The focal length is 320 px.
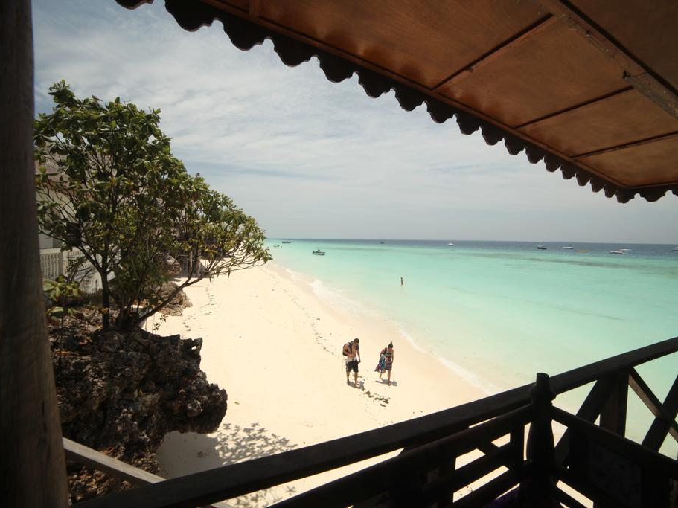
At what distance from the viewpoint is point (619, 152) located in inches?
105

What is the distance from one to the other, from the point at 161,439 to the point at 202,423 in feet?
2.18

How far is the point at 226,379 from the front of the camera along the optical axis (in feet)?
28.5

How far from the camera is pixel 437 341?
16.9 metres

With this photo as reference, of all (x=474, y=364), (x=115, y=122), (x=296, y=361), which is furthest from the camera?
(x=474, y=364)

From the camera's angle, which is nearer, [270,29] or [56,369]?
[270,29]

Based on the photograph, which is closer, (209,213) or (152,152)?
(152,152)

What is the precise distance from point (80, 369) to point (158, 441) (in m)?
1.48

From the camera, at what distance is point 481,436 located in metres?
1.35

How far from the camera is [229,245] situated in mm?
7484

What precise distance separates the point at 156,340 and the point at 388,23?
564cm

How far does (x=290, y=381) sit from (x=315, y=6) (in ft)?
30.7

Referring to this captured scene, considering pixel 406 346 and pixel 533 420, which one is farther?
pixel 406 346

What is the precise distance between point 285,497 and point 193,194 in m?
5.53

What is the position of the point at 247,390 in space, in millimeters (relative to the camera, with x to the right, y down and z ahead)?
(-2298, 3460, 8367)

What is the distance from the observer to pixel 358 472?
1.04 metres

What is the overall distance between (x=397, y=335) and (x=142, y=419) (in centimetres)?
1400

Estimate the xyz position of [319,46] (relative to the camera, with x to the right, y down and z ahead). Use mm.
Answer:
(-100, -1124, 1767)

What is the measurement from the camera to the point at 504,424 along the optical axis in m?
1.45

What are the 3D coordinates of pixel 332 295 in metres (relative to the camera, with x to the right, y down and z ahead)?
(-0.48, 3.49, 27.18)

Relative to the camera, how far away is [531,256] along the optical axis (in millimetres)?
77534

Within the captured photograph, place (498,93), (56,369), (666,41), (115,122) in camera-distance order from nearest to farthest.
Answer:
1. (666,41)
2. (498,93)
3. (56,369)
4. (115,122)

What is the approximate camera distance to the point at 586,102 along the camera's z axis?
6.47 ft
